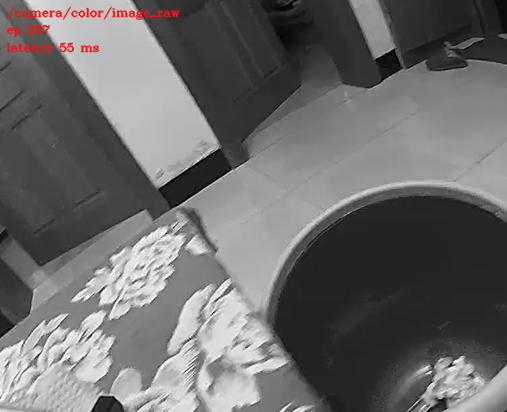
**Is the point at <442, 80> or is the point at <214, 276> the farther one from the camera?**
the point at <442, 80>

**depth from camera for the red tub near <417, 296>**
42.0 centimeters

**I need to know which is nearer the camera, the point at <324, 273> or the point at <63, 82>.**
the point at <324, 273>

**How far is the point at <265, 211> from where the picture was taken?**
153.2 centimeters

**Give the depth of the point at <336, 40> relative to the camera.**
215.0 centimeters

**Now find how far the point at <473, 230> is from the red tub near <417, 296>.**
11.9 centimeters

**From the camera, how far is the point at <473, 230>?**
33.3 centimeters

